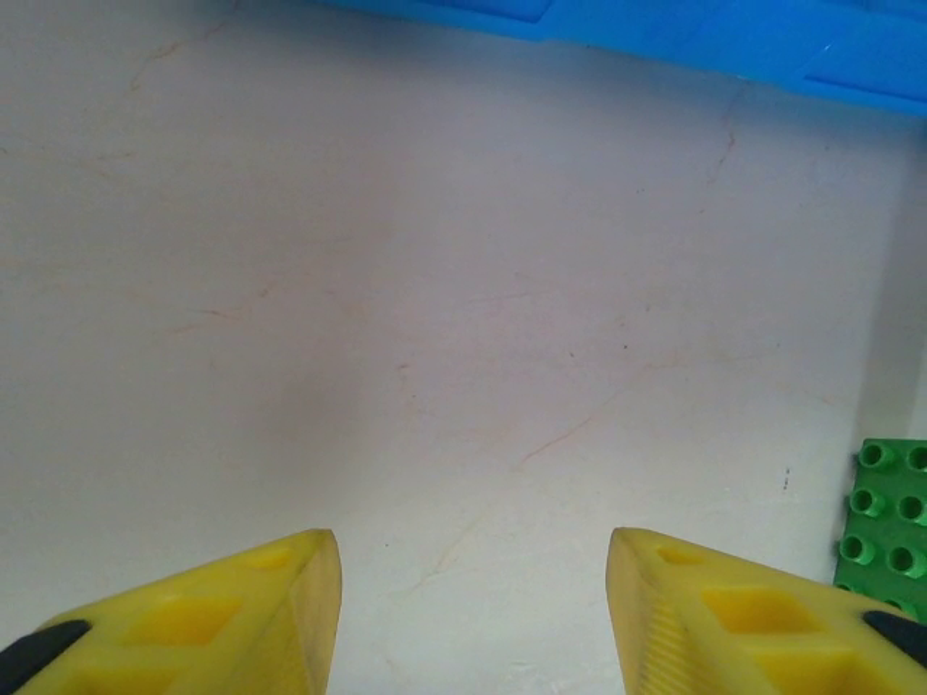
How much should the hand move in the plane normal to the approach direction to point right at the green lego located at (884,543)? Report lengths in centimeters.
right by 13.2 cm, then down by 6.3 cm
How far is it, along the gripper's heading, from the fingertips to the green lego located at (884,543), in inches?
approximately 2.6 in
